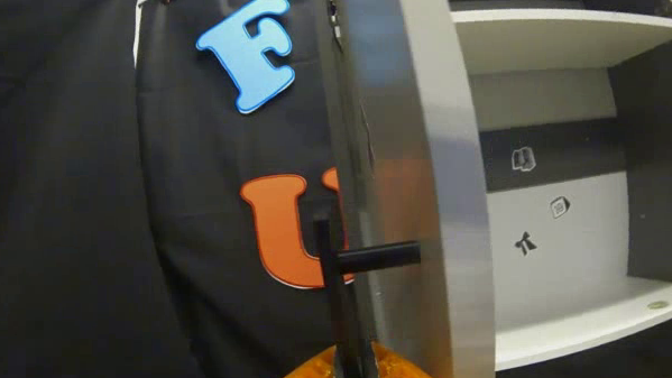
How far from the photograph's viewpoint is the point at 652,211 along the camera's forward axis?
0.397 m

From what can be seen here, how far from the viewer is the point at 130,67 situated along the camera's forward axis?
76.8cm

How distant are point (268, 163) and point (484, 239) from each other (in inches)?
25.97

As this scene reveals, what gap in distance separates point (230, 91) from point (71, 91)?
376 millimetres

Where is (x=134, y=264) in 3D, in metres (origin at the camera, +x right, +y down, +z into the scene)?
(-0.460, 0.189, 0.706)

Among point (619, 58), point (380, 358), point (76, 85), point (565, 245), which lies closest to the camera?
point (380, 358)

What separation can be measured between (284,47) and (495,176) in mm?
539

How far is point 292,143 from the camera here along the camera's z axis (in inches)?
28.55

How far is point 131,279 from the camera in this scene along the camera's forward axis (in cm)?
68.7

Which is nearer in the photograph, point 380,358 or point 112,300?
point 380,358

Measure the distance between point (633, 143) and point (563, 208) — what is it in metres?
0.178

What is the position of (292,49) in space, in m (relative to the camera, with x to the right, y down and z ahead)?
(-0.100, -0.345, 0.730)

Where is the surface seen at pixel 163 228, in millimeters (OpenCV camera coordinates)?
(-397, 100, 752)

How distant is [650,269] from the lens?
1.316 ft

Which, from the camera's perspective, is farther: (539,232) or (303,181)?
(303,181)

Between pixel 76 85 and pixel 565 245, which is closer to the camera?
pixel 565 245

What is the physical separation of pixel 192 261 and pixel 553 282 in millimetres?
718

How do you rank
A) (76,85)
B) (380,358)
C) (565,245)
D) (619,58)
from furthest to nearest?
(76,85), (565,245), (619,58), (380,358)

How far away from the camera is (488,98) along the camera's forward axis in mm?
479

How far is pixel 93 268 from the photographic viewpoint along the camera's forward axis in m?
0.606

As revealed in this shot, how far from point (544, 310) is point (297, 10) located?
2.777ft

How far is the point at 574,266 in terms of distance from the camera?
475 mm

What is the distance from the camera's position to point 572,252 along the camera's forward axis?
476 millimetres
